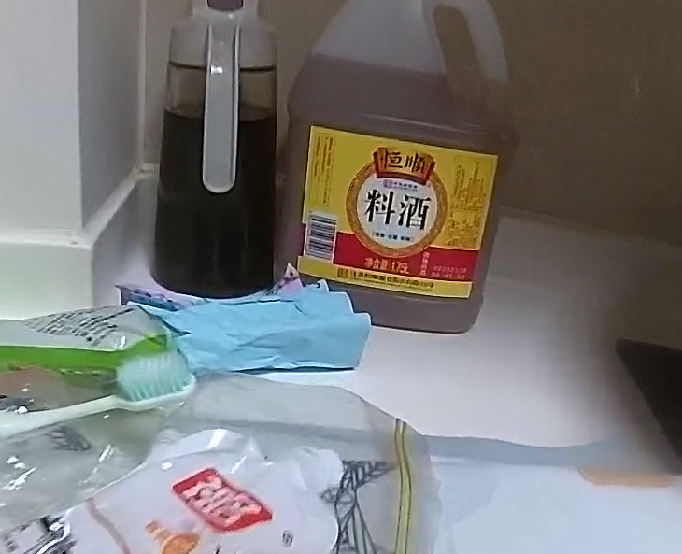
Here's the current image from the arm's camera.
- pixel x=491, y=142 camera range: 41.4 cm
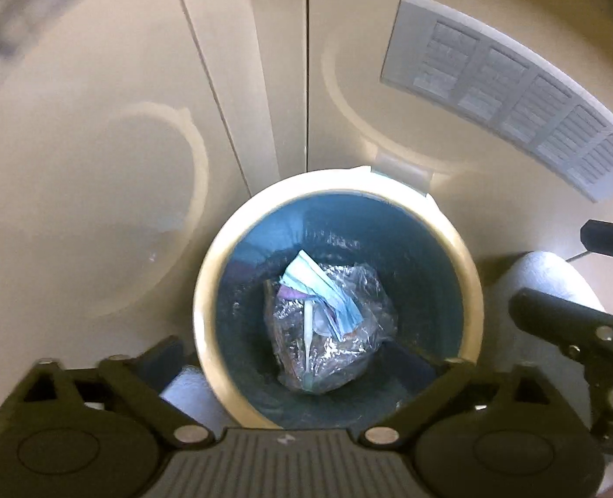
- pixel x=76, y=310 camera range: 16.3 cm
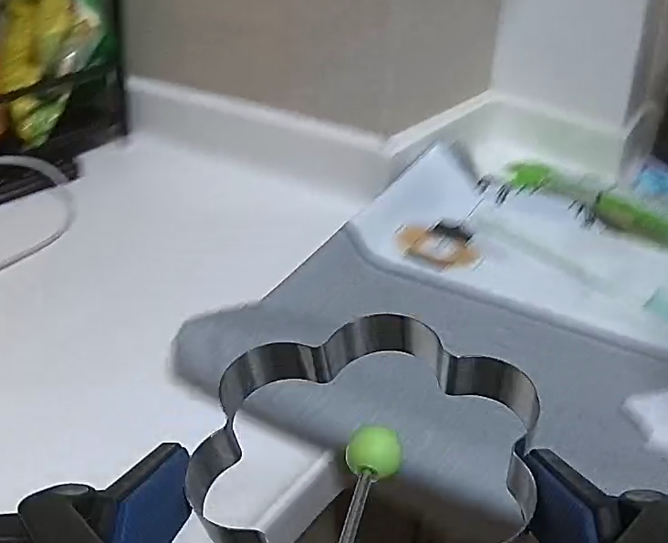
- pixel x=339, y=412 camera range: 32.1 cm
